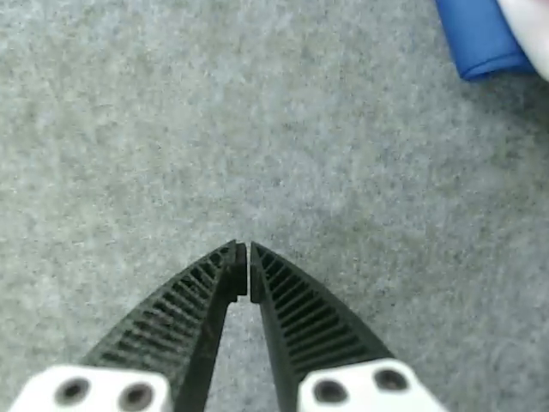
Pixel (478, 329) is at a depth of 13.0 centimetres.
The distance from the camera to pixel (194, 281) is 10.9 centimetres.
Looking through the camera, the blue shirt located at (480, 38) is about 11.6 centimetres away.
